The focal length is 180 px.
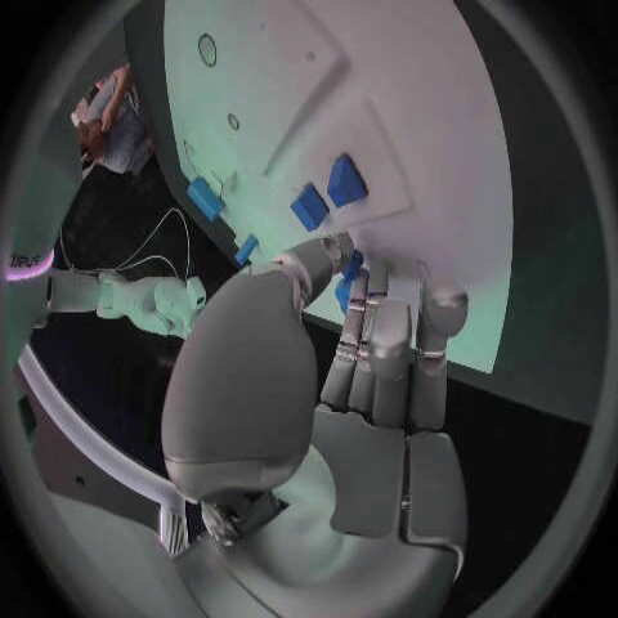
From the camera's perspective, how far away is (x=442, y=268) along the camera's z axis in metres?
0.099

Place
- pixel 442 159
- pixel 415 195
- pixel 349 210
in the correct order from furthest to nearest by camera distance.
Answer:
1. pixel 349 210
2. pixel 415 195
3. pixel 442 159

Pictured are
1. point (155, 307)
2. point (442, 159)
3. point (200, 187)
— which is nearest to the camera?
point (442, 159)

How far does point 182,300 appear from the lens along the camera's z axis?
35.2 cm

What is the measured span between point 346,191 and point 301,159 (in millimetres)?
43

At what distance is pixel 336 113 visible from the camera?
67 mm

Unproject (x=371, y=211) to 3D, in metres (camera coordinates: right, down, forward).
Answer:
(0.037, -0.049, 0.099)

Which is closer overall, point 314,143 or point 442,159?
point 442,159

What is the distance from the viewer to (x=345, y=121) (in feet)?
0.220

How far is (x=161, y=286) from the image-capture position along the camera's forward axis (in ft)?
1.071

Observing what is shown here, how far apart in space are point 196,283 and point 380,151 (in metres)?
0.423

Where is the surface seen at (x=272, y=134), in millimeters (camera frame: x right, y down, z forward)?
(-27, -96, 96)

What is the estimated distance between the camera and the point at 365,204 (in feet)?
0.319

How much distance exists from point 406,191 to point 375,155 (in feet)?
0.072

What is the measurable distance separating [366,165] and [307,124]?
0.042 meters

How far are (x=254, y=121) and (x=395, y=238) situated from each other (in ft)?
0.395

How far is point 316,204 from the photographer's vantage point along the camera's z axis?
0.114 m

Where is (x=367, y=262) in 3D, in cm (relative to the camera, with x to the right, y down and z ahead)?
(4.9, -3.4, 14.9)

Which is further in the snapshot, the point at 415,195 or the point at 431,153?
the point at 415,195

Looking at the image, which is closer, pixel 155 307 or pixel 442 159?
pixel 442 159

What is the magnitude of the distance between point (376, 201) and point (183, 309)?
1.421 ft

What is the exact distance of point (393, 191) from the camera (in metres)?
0.080

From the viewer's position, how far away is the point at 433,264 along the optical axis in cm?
10.3
